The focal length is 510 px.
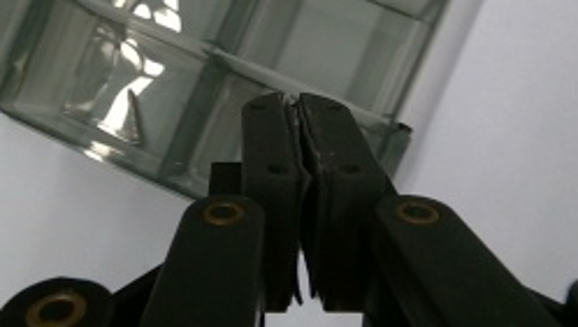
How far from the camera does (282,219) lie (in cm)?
8.2

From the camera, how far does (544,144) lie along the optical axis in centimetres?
20.3

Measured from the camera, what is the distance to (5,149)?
21.2cm

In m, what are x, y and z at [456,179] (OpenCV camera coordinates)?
(0.066, 0.006, 0.204)

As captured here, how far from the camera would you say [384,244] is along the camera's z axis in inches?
2.85

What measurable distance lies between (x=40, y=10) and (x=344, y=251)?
15.0 centimetres

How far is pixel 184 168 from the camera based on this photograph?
0.668 feet

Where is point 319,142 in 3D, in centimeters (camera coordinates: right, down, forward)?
(0.5, -0.4, 9.0)

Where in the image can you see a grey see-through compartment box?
[230, 8]

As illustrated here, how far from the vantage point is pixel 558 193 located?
7.99 inches

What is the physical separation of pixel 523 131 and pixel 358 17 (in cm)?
7.9

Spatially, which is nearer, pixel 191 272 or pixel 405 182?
pixel 191 272

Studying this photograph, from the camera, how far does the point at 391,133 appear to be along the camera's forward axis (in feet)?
0.554

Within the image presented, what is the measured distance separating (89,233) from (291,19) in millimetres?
124

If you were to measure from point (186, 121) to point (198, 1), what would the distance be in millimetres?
63

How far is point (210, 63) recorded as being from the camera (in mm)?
168

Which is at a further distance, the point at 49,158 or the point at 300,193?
the point at 49,158

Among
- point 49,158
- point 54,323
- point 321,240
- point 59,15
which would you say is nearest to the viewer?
point 54,323
